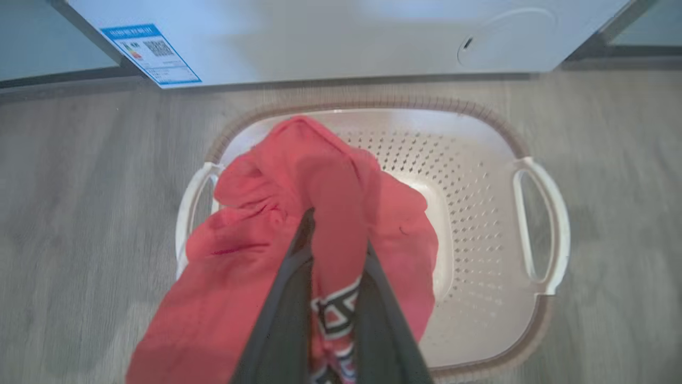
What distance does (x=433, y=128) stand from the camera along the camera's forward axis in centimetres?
27.1

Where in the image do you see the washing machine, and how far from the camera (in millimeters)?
(319,42), 324 millimeters

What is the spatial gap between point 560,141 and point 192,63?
1.809ft

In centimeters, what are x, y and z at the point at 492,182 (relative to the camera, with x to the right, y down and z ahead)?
(15.4, -0.2, 26.3)

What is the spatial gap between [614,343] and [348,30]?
529mm

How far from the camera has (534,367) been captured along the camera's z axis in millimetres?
319

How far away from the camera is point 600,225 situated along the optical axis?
0.359 m

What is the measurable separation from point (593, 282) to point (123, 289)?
65.4 centimetres

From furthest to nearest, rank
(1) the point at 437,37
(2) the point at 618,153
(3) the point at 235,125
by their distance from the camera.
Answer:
(2) the point at 618,153, (1) the point at 437,37, (3) the point at 235,125

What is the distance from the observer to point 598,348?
32.2 centimetres

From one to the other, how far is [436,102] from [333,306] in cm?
23.2

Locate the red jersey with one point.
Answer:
(298, 176)

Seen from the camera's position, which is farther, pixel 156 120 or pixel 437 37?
pixel 156 120

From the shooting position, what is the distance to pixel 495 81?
1.378 ft

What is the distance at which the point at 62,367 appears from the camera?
337 mm

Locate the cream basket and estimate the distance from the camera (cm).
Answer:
(479, 213), 28.7 cm

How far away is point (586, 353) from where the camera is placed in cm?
32.1

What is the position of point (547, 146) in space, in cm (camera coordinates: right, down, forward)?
(31.6, -5.7, 38.9)

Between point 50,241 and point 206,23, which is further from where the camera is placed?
point 50,241

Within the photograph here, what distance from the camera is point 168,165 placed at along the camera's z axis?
0.403 m
